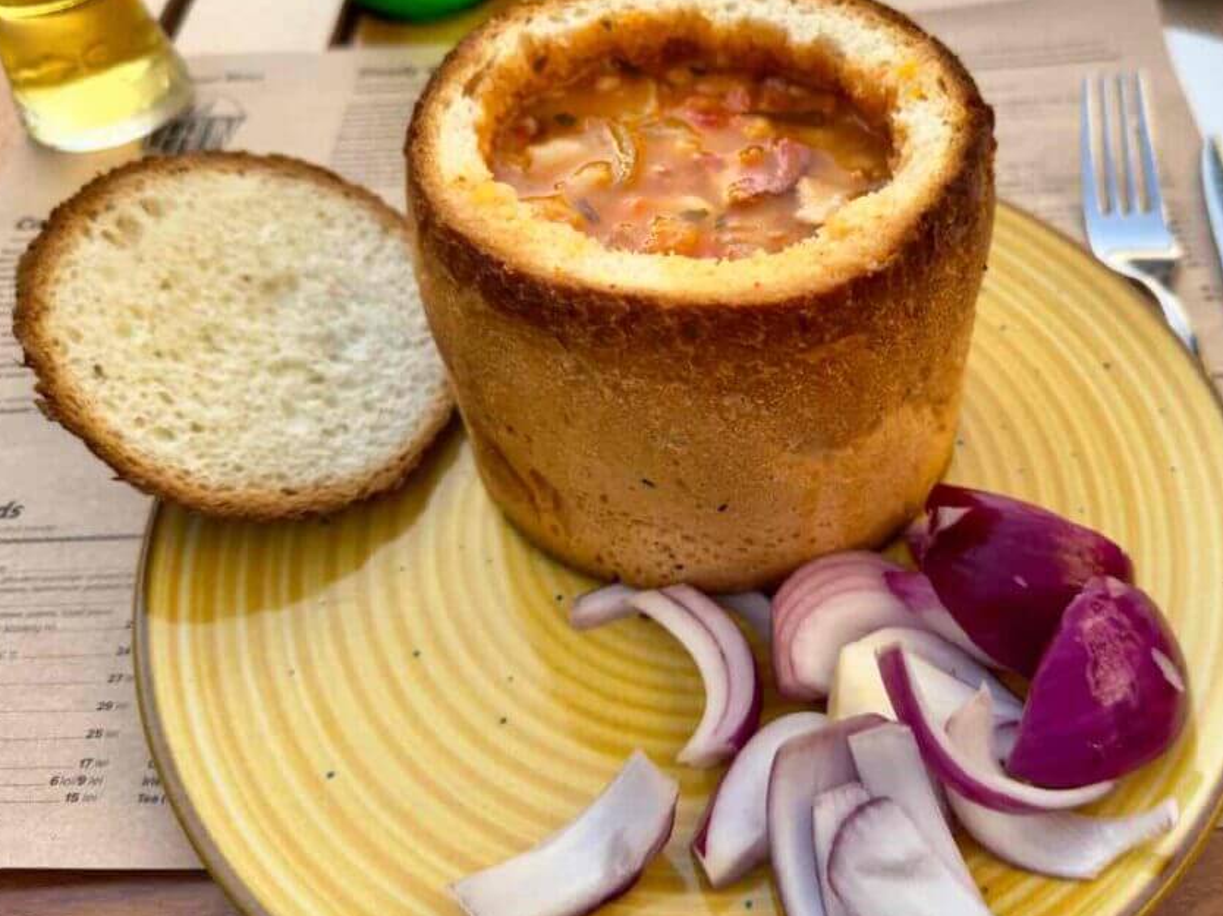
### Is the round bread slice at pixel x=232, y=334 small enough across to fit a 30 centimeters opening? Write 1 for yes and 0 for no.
1

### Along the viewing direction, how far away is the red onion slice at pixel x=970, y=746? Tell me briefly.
The z-distance from the camera to the red onion slice at pixel x=970, y=746 is 34.7 centimeters.

